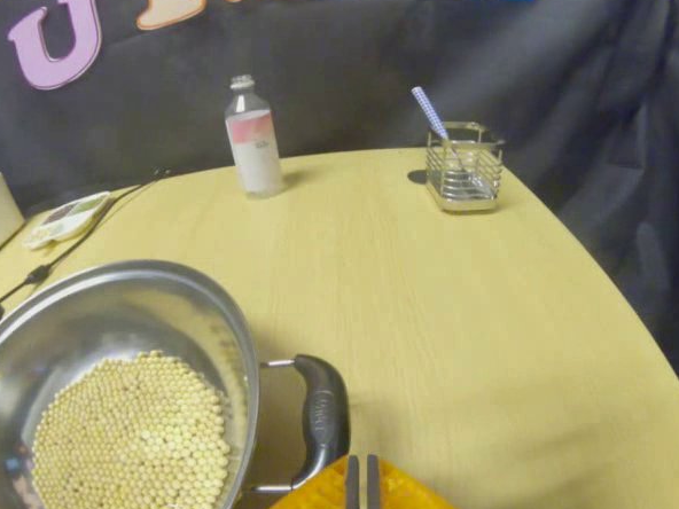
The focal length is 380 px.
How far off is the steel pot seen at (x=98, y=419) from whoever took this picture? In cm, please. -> 20.9cm
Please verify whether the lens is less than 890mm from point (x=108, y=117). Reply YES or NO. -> YES
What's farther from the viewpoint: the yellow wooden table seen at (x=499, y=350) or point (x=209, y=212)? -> Point (x=209, y=212)
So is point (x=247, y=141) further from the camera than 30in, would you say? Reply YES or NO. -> NO
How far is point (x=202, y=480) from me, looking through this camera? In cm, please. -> 16.7cm
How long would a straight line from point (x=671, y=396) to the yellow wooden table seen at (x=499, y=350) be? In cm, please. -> 15.4cm
